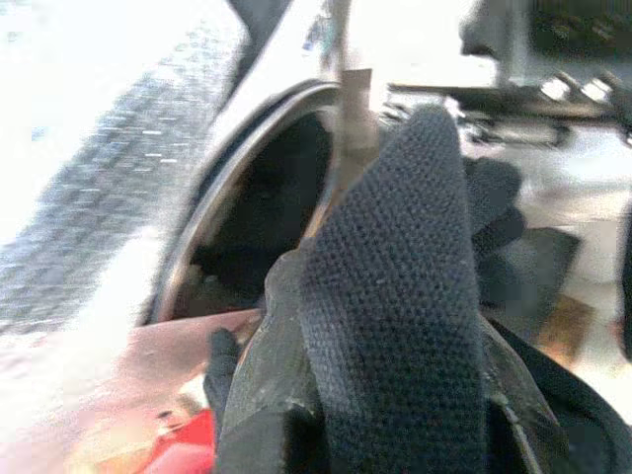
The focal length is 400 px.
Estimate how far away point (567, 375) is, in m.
0.113
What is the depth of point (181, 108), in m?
0.190
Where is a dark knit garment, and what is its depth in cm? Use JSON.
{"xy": [391, 331], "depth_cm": 5.4}
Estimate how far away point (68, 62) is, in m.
0.143
